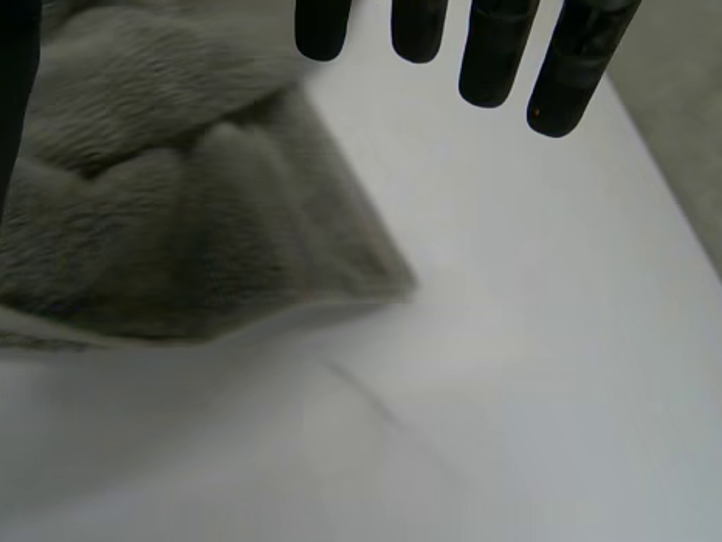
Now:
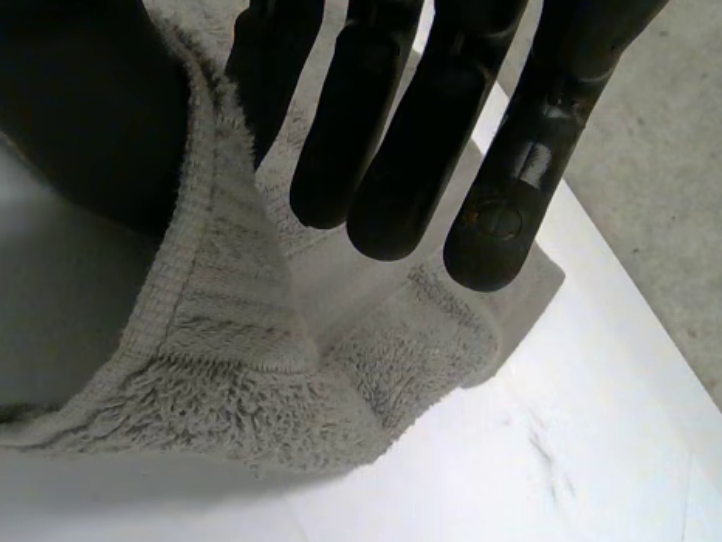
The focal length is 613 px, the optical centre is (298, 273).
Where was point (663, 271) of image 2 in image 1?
out of view
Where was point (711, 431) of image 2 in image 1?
out of view
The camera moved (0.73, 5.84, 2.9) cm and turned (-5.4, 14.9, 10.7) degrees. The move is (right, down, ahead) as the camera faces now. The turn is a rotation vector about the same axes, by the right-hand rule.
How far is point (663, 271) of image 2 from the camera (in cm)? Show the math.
Match in image 1: out of view, so can't triangulate
Depth by eye ≈ 59.4 cm
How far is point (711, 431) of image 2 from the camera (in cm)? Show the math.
Match in image 1: out of view, so can't triangulate
Depth by eye ≈ 53.5 cm
